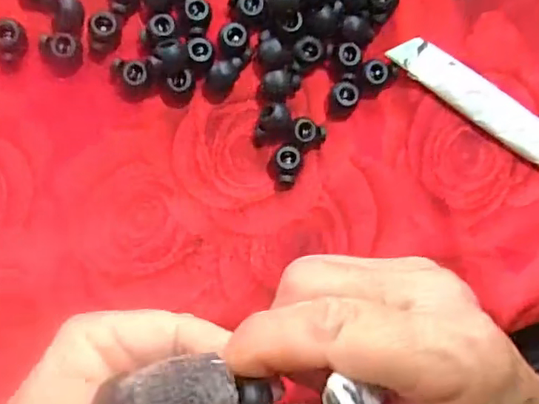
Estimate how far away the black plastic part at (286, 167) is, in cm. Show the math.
Edge pixels: (286, 144), (286, 189)
Physical span ≈ 2.2 cm
Span in pixels = 189 − 144 = 45 px
Focal length ≈ 570 px
Distance = focal length × physical span ÷ span in pixels = 570 × 2.2 ÷ 45 = 27.9 cm
